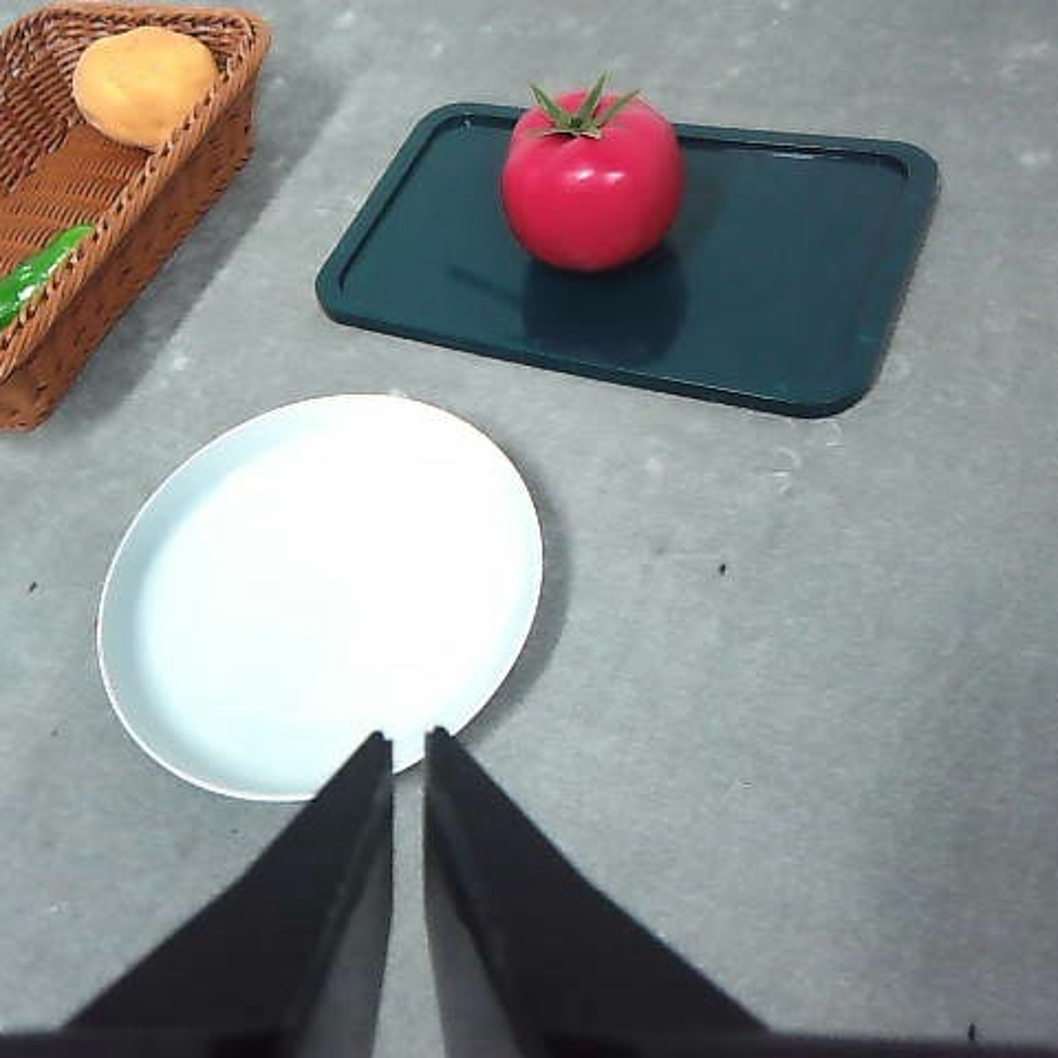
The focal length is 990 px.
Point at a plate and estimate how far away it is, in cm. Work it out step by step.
Position in the image: (325, 585)
Endpoints: (100, 661), (539, 529)
Apparent size = sqrt((539 - 100)^2 + (661 - 529)^2) = 458 px
True size ≈ 18.3 cm
Depth = focal length * true size / apparent size = 990 * 18.3 / 458 = 39.6 cm
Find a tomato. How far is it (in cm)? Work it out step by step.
Position in the image: (594, 175)
Endpoints: (591, 89), (591, 270)
Apparent size = 270 - 89 = 181 px
True size ≈ 7.9 cm
Depth = focal length * true size / apparent size = 990 * 7.9 / 181 = 43.2 cm
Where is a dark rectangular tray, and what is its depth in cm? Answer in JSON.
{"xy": [765, 303], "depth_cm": 43.9}
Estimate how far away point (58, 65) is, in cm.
62.6
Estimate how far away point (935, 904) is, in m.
0.303
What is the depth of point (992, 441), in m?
0.382
